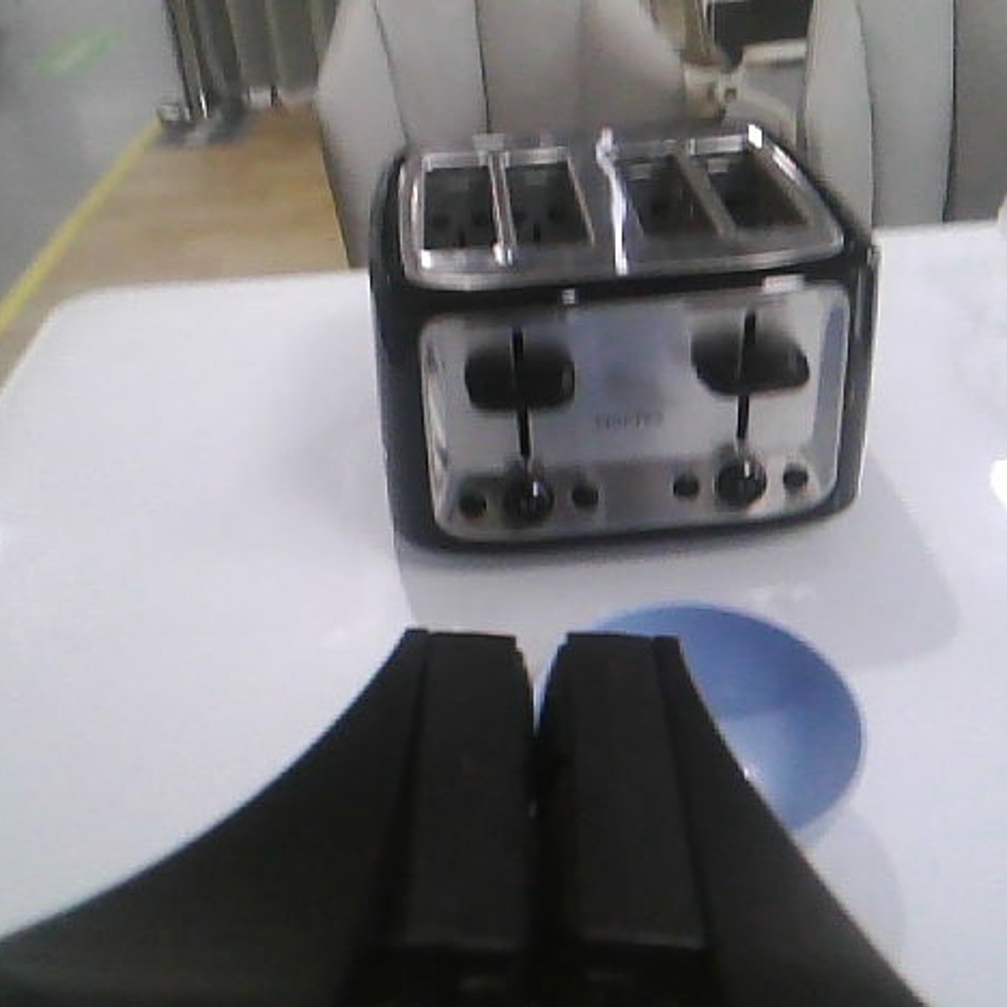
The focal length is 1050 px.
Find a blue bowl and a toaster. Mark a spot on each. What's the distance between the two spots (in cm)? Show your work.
Blue bowl: at (786, 711), depth ≈ 47.1 cm
Toaster: at (622, 313), depth ≈ 50.5 cm
Offset across the image ≈ 19.5 cm
Depth offset = 50.5 − 47.1 = 3.4 cm
Distance = √(offset across the image² + depth offset²) = √(19.5² + 3.4²) = 19.8 cm
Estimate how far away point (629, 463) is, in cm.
55.9
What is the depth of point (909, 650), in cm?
52.5
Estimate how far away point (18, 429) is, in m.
0.727
